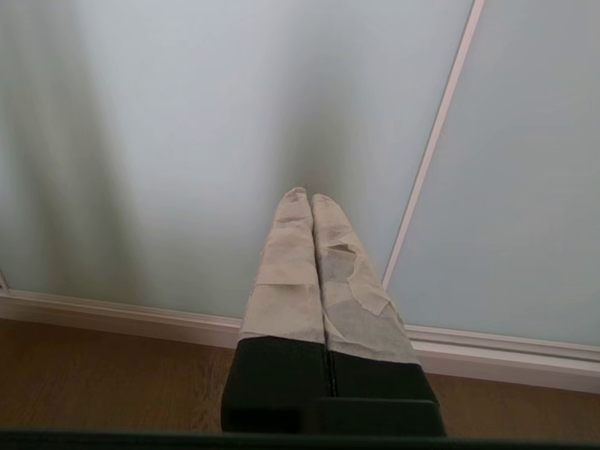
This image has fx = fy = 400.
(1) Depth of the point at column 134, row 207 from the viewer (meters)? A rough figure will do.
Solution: 0.73 m
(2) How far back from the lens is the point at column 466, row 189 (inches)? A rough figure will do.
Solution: 27 in
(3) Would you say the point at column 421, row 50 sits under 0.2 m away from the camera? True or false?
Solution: false
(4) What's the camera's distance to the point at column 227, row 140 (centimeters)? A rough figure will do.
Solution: 63 cm
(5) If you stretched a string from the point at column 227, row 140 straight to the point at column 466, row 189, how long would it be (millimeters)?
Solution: 395 mm
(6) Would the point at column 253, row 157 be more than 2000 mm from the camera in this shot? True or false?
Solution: false
